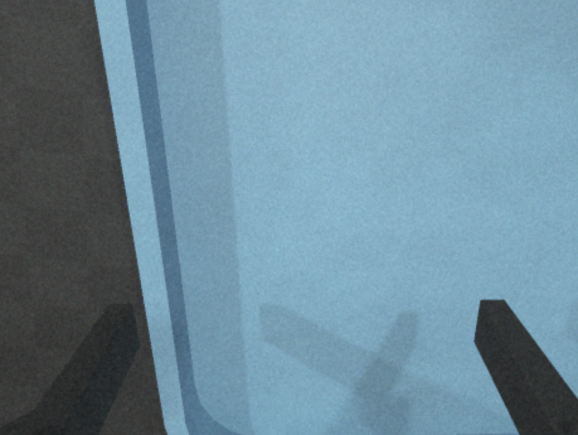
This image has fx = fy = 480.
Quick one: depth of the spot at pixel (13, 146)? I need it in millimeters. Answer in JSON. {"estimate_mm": 160}
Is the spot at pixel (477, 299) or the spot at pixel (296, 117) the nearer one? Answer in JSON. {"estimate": "spot at pixel (296, 117)"}
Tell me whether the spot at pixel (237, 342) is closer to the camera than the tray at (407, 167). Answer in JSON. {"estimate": false}
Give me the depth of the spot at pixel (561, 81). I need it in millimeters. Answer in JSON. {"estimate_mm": 147}
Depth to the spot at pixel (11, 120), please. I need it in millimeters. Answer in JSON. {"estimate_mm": 157}
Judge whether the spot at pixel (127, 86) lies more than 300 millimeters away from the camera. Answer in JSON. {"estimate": false}
